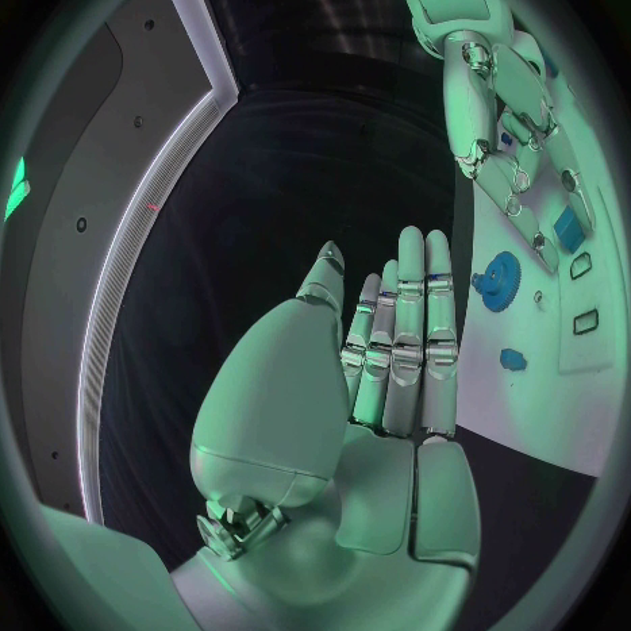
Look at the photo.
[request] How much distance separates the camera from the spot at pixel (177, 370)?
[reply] 621 millimeters
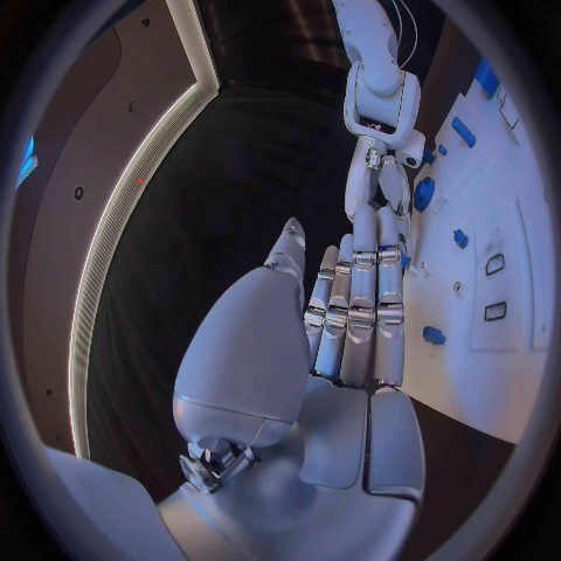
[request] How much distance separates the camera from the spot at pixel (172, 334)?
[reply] 593 millimeters
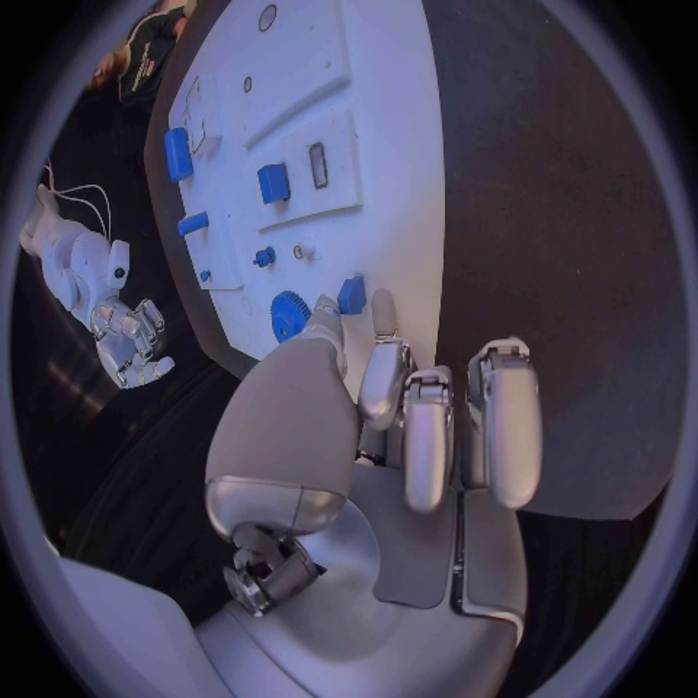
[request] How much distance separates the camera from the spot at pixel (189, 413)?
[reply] 607 millimeters
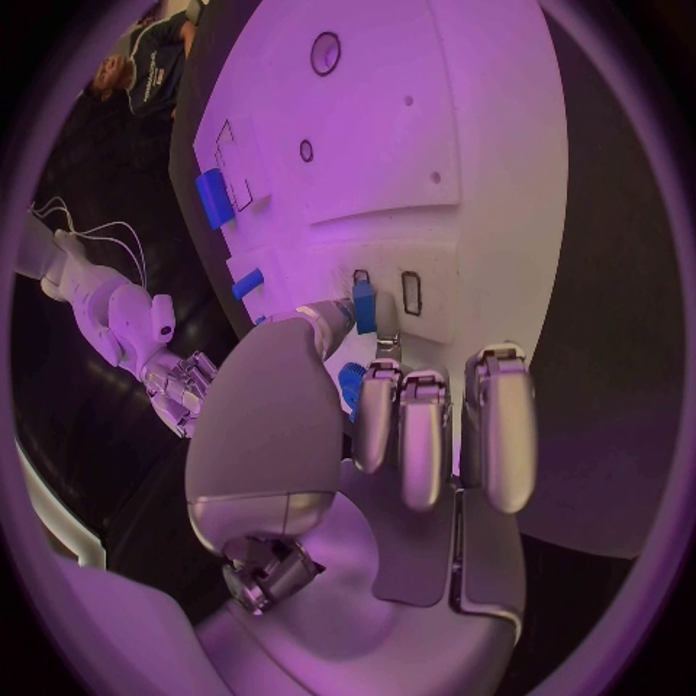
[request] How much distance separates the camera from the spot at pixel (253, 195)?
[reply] 139 millimeters
